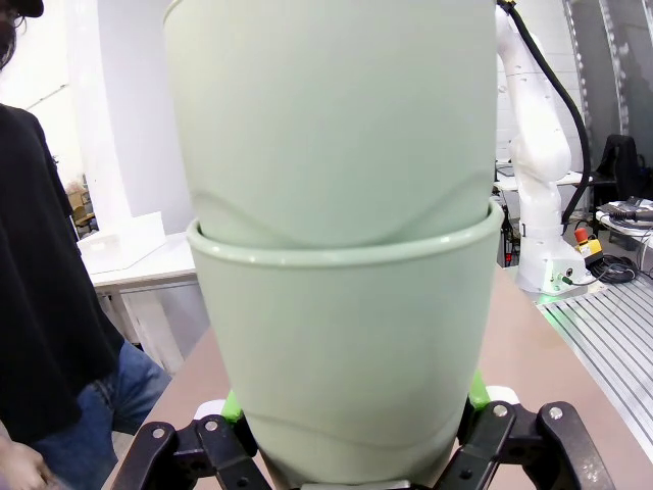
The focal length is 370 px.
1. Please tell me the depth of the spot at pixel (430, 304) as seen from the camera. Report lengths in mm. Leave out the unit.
71
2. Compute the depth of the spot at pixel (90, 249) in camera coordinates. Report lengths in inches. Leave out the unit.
51.7
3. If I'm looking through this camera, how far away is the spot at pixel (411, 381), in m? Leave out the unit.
0.077
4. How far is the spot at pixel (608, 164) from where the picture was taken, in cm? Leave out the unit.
226.2
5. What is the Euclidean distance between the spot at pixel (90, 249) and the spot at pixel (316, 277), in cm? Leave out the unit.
158.6
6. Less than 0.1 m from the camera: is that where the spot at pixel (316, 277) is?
yes
